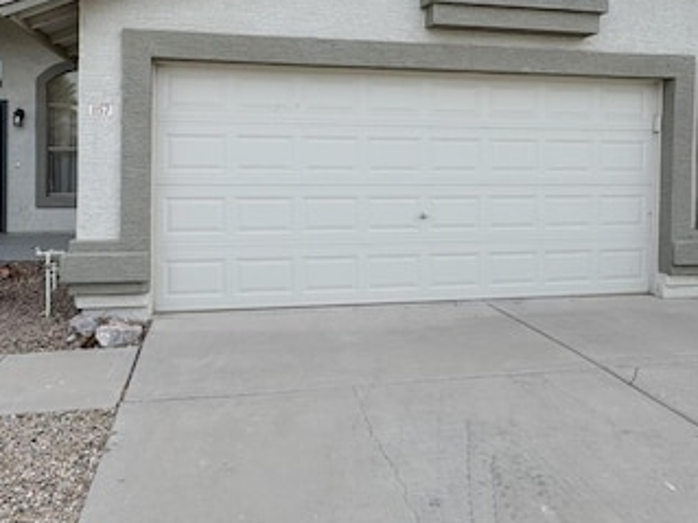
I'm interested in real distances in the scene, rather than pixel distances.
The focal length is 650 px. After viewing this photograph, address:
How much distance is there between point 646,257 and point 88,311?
5772 millimetres

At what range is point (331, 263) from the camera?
653cm

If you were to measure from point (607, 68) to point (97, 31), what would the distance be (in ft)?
16.6

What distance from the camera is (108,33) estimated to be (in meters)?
5.49

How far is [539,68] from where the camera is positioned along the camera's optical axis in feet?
21.2

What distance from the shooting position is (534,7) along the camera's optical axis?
6.20m

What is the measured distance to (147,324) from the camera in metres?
5.89

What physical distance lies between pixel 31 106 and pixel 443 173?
784 cm

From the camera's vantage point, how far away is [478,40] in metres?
6.27

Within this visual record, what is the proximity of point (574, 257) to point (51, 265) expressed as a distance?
542 cm

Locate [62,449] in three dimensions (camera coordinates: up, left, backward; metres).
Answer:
(-1.00, 1.57, -3.65)

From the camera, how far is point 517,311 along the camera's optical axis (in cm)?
656

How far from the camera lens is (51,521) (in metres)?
2.99

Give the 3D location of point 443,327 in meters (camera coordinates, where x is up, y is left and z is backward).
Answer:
(-0.55, -0.83, -5.98)

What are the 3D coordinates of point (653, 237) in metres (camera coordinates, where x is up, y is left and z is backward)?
(0.30, -3.28, -7.22)

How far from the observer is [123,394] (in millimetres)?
4409

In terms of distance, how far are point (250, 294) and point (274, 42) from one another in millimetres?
2436
